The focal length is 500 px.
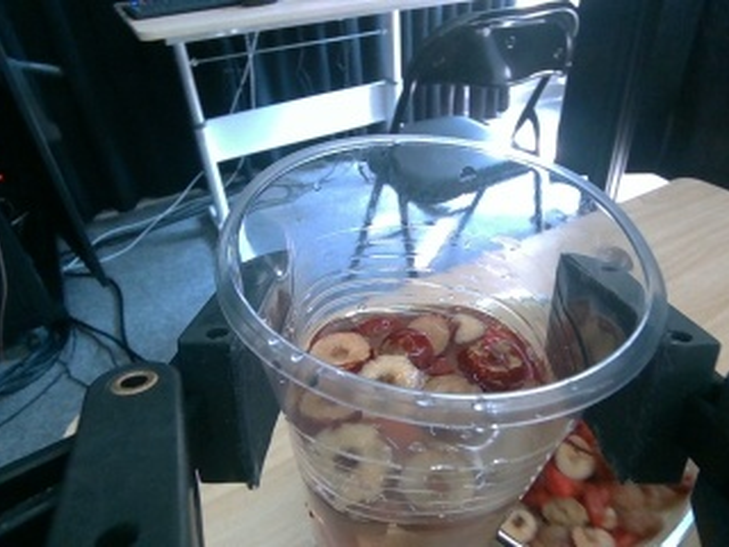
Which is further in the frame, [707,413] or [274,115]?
[274,115]

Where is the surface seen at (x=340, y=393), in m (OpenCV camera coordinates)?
(-0.003, 0.015, 0.062)

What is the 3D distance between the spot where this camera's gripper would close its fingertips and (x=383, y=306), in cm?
2.8

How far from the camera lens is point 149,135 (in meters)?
1.914

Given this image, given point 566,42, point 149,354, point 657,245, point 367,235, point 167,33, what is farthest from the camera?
point 149,354

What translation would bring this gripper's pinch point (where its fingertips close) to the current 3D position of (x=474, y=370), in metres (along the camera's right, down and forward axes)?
(0.013, 0.015, 0.001)

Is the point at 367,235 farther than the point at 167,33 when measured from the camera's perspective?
No

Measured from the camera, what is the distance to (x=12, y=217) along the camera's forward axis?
55.52 inches

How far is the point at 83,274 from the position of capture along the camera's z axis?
5.546 ft

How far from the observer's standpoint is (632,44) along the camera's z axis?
131.0cm

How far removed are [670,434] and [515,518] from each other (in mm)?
143

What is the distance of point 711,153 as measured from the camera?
56.47 inches

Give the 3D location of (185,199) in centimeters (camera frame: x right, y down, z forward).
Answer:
(-73.0, -30.3, 204.2)

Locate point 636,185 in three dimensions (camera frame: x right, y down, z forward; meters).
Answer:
(0.907, -0.292, 1.615)

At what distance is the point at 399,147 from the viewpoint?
11.5 cm

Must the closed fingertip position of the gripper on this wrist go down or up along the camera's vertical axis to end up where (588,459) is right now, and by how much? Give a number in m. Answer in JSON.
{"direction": "down", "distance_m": 0.069}

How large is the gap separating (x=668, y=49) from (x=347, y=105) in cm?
104.6

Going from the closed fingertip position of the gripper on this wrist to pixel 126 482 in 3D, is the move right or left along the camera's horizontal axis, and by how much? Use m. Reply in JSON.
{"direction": "left", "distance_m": 0.039}

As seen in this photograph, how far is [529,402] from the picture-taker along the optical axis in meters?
0.063

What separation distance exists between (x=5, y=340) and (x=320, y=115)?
1209 millimetres

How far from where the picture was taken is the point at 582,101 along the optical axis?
1.512m

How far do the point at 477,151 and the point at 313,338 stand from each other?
0.062m

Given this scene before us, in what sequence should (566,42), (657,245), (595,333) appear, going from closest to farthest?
(595,333) < (657,245) < (566,42)

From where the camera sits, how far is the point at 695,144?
1464 mm

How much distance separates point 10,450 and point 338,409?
136.9 centimetres

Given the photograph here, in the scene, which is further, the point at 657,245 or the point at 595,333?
the point at 657,245

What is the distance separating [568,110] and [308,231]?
1686 millimetres
